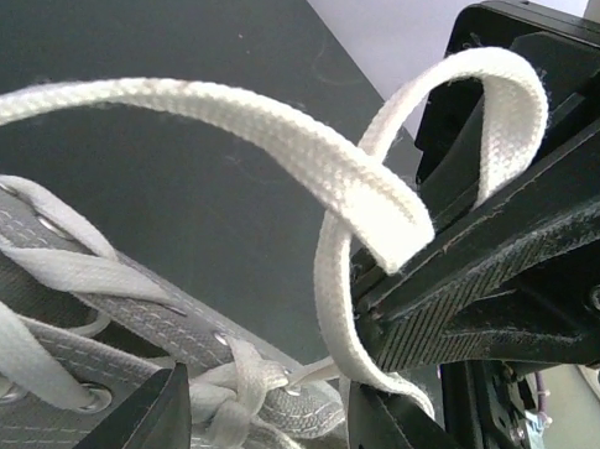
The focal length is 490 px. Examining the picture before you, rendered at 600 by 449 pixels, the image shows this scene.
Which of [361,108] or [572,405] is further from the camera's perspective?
[572,405]

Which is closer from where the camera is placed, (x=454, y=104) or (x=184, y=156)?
(x=454, y=104)

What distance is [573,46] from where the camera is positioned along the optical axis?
11.1cm

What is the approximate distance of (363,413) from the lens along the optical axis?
3.32 inches

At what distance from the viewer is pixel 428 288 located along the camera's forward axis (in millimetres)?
79

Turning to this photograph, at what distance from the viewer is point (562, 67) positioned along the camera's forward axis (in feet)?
0.36

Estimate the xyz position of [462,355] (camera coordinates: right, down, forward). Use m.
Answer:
(0.033, 0.026, 0.100)

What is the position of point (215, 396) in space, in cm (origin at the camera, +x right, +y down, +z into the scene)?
(-1.9, 3.9, 10.8)

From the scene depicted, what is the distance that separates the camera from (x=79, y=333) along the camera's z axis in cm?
10.7

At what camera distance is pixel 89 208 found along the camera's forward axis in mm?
183

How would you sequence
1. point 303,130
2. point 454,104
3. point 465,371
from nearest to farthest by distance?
point 303,130 → point 454,104 → point 465,371

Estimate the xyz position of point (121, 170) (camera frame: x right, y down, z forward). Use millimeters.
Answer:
(-77, -23, 205)

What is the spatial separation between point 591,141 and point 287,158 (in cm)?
6.1

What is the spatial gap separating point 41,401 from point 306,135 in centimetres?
8.1

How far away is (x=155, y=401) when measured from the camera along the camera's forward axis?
7.4 cm

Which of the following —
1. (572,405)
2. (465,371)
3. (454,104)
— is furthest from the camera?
(572,405)

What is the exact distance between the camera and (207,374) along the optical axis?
0.11 meters

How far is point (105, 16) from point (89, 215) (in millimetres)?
123

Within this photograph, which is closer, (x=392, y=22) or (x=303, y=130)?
(x=303, y=130)

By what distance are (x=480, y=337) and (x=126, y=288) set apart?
0.08m

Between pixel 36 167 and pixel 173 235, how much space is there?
0.06 metres

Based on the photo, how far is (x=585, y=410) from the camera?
0.69 metres

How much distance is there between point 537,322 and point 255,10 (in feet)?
1.22
